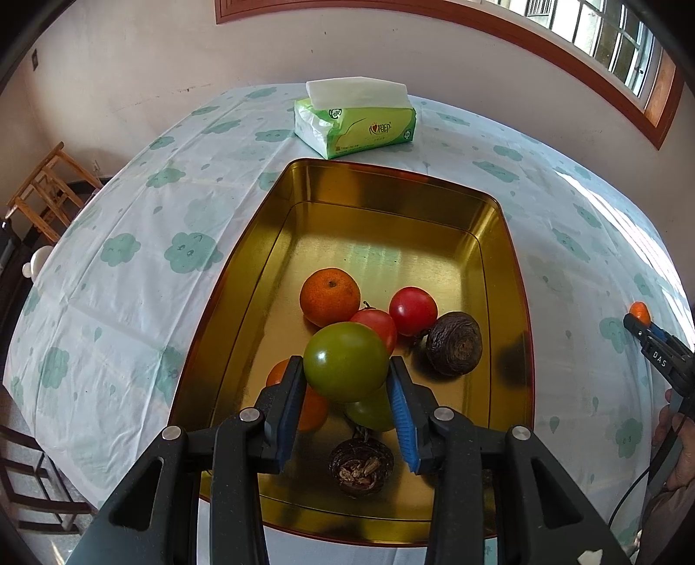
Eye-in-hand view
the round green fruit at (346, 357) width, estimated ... 0.03 metres
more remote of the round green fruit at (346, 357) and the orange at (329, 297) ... the orange
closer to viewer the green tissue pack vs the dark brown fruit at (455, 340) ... the dark brown fruit
